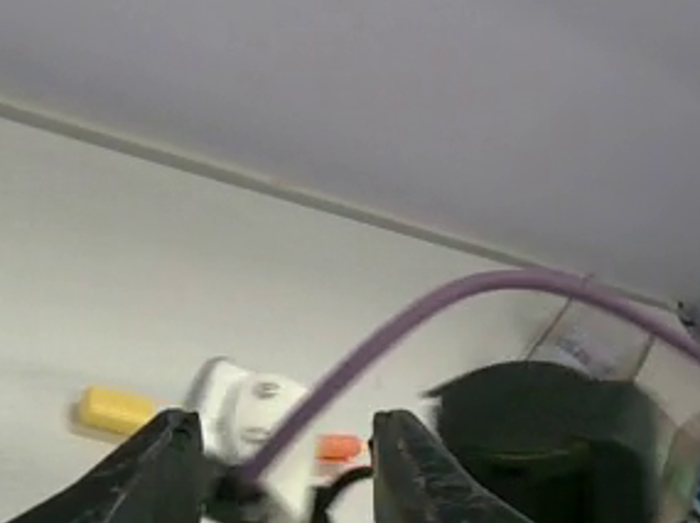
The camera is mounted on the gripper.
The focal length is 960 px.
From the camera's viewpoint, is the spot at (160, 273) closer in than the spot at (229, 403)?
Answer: No
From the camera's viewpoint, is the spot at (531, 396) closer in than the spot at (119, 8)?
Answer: Yes
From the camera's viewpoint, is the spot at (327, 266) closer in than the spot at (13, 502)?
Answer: No
